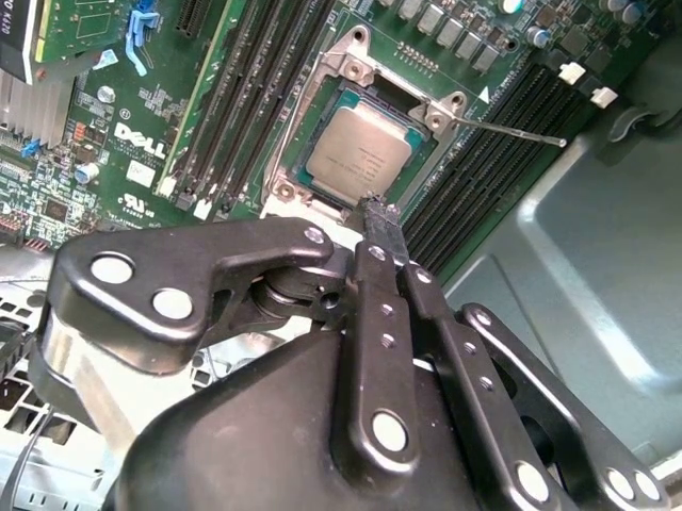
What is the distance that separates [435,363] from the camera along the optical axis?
9.6cm

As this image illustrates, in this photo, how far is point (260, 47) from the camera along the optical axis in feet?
0.61

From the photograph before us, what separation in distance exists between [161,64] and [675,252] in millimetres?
226

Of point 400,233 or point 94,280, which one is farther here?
point 400,233

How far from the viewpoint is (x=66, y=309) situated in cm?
6.5

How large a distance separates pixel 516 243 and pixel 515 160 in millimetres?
43

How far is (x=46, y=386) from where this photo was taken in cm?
7.8

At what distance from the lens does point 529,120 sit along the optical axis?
207 mm

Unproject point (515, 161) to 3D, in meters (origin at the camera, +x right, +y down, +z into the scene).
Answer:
(0.092, -0.048, 0.220)

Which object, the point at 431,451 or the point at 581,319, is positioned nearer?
the point at 431,451

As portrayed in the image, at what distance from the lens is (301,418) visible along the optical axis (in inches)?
2.59

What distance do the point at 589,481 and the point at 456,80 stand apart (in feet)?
0.56

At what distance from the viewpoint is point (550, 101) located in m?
0.20

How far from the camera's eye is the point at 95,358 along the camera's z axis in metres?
0.07

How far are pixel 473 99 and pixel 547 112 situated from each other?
37mm

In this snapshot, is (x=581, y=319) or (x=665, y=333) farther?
(x=581, y=319)

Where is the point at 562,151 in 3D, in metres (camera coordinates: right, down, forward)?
(0.116, -0.053, 0.219)

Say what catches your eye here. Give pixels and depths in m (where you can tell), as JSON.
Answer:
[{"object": "thin locking lever", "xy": [513, 130]}, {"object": "cpu", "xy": [380, 211], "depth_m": 0.159}]
